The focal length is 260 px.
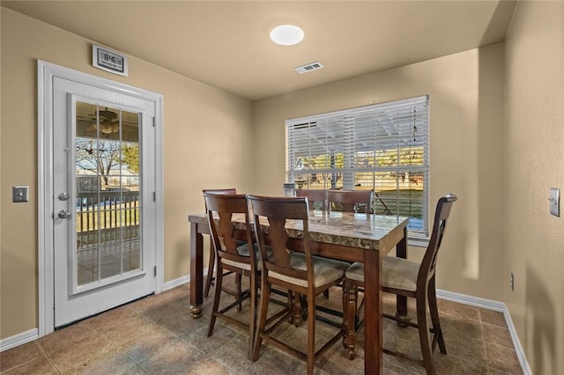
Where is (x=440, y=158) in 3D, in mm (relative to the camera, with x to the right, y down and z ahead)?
(1627, -304, 2646)

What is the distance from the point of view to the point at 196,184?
3.26 m

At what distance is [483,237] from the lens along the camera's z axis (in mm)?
2438

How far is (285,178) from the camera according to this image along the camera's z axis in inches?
152

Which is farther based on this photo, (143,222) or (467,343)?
(143,222)

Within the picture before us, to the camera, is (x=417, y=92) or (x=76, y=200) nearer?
(x=76, y=200)

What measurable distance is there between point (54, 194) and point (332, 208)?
107 inches

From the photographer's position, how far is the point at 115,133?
8.22 feet

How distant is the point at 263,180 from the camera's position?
4.08 metres

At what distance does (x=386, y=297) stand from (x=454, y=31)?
2.56 metres

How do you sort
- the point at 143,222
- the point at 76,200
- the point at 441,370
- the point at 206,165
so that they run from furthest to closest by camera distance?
1. the point at 206,165
2. the point at 143,222
3. the point at 76,200
4. the point at 441,370

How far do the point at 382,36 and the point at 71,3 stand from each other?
2.41 m

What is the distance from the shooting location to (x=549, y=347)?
4.11 feet

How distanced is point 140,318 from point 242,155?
2435mm

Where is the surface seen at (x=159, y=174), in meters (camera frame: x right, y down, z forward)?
(-1.35, -0.14, 2.83)

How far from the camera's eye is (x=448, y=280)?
8.57ft

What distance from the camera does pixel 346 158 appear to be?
332cm

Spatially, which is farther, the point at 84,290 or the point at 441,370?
the point at 84,290

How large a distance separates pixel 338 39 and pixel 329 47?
0.56ft

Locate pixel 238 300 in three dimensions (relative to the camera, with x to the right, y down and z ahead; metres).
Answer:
(-0.36, 0.94, 2.15)

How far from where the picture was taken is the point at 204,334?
6.63 ft

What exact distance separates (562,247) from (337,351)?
139 cm

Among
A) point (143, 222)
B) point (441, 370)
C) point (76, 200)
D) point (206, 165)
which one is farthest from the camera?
point (206, 165)
